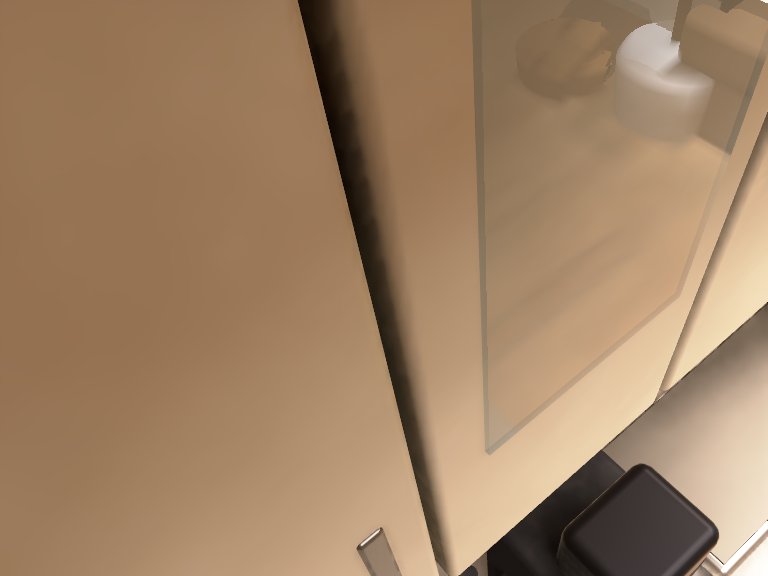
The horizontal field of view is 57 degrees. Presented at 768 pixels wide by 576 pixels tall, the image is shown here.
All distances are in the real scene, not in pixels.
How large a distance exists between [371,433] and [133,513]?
0.460ft

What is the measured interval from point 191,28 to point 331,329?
15.4 centimetres

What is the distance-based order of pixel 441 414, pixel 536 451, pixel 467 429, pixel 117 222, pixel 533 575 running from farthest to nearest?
pixel 533 575, pixel 536 451, pixel 467 429, pixel 441 414, pixel 117 222

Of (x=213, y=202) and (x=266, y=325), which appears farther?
(x=266, y=325)

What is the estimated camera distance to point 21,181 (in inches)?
7.01

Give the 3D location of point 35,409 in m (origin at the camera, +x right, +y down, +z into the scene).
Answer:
(-0.113, 0.039, 0.228)

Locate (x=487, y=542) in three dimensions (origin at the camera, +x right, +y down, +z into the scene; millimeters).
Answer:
(107, 264, 727)

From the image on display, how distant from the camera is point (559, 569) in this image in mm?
1046

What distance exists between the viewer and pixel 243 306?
0.261 metres

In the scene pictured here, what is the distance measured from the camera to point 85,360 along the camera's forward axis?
22.8 centimetres

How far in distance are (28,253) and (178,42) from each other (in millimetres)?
70

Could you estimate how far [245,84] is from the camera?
20.2cm

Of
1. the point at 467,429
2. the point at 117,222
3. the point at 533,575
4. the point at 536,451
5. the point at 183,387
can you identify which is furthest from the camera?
the point at 533,575

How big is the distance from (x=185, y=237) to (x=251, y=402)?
10.3 centimetres

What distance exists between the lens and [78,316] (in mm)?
215

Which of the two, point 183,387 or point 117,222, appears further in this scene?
point 183,387

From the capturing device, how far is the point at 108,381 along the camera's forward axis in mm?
241

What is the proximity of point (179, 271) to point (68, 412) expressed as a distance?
2.46 inches

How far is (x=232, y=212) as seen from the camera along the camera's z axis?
229mm

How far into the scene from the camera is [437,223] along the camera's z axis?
1.012ft

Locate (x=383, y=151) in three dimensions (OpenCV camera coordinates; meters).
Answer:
(0.000, -0.050, 0.259)

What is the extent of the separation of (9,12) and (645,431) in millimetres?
1520

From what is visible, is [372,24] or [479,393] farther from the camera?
[479,393]
